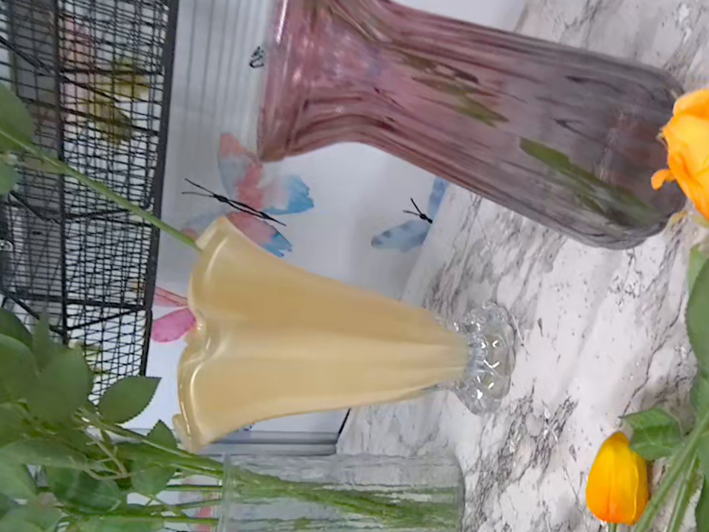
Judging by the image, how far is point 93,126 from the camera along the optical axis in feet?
2.045

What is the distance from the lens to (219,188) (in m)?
0.688

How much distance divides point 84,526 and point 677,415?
45.4 cm

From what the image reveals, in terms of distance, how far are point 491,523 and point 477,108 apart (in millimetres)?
321

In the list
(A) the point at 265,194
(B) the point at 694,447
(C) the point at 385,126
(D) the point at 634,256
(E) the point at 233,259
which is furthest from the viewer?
(A) the point at 265,194

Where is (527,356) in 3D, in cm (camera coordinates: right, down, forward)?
(13.5, 6.6, 43.0)

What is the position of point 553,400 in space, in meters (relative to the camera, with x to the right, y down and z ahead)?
(0.142, 0.090, 0.388)

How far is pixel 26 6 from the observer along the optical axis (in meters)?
0.544

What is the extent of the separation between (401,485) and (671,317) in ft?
0.938

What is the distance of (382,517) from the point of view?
0.481m

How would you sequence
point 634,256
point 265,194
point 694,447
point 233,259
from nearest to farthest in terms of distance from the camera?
point 694,447 < point 634,256 < point 233,259 < point 265,194

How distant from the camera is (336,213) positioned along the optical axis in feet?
2.309

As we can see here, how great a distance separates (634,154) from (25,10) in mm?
481

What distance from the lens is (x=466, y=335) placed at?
0.475 metres

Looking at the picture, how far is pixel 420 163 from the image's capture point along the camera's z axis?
0.296 meters

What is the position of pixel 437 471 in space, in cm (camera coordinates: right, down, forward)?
(7.6, 17.1, 50.5)

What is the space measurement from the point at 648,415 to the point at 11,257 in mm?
616

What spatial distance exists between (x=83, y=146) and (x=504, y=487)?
48.0 centimetres

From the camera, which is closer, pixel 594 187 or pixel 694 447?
pixel 694 447

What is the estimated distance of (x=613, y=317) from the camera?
337 mm

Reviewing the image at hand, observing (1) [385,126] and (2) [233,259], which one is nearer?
(1) [385,126]

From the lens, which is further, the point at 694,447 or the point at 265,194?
the point at 265,194

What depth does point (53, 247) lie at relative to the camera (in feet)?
2.189
